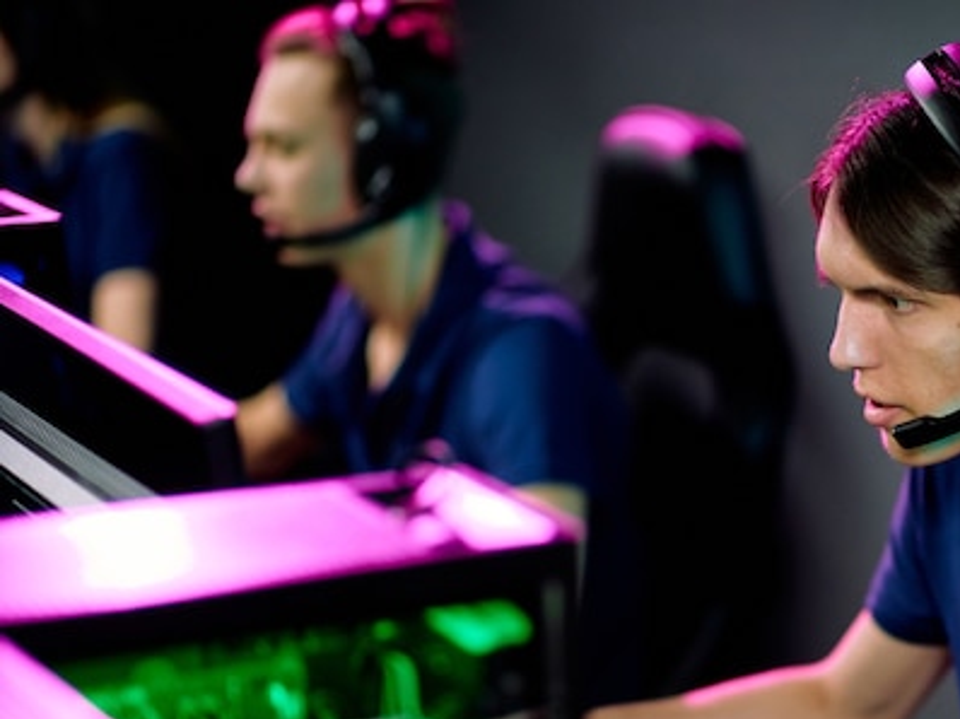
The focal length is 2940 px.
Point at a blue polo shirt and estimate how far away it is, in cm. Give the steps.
Pixel: (495, 416)
Endpoints: (346, 290), (635, 696)
Apparent size = √((635 - 346)² + (696 - 290)²) = 498 px
Actual size ≈ 42.0 cm
Depth = focal length · actual size / apparent size = 2940 · 42.0 / 498 = 248.0 cm
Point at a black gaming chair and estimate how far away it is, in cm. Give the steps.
Pixel: (693, 382)
Endpoints: (664, 107), (722, 676)
Apparent size = √((722 - 664)² + (676 - 107)²) = 572 px
Actual size ≈ 50.2 cm
Depth = focal length · actual size / apparent size = 2940 · 50.2 / 572 = 258.0 cm
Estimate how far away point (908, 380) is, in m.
1.800
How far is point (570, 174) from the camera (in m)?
3.412
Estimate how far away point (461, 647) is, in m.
1.331
